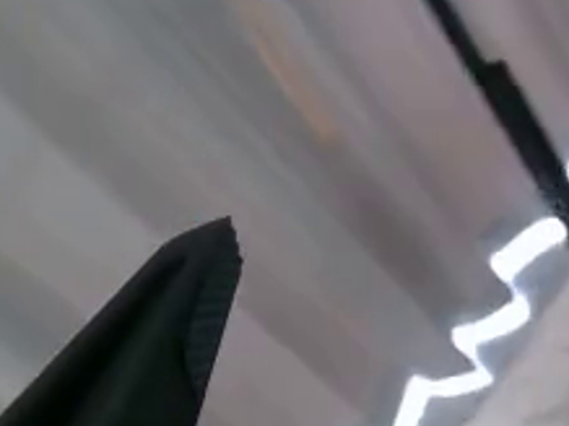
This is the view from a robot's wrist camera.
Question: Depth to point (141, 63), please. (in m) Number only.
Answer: 1.176

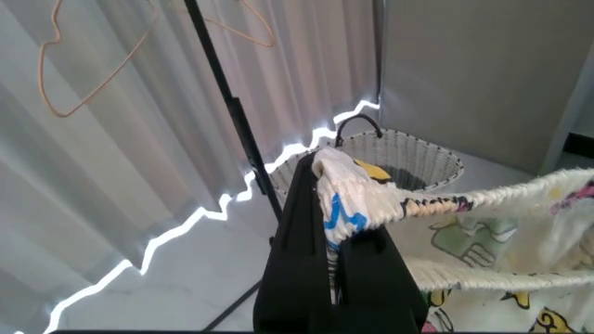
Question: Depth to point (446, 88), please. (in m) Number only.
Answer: 1.361

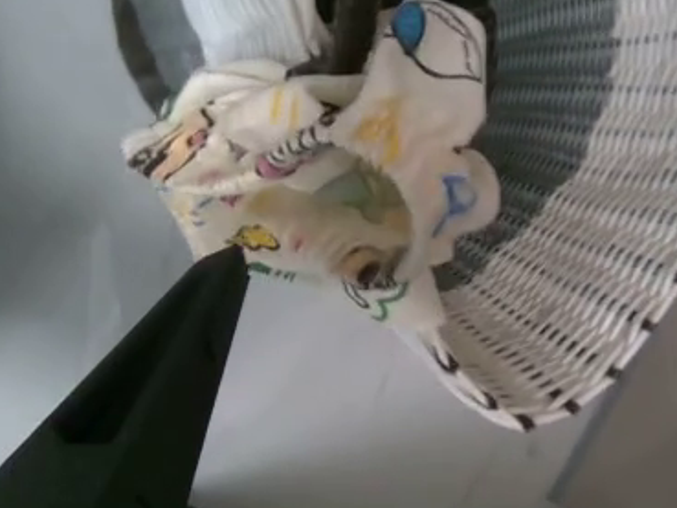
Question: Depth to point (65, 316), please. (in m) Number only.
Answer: 0.629

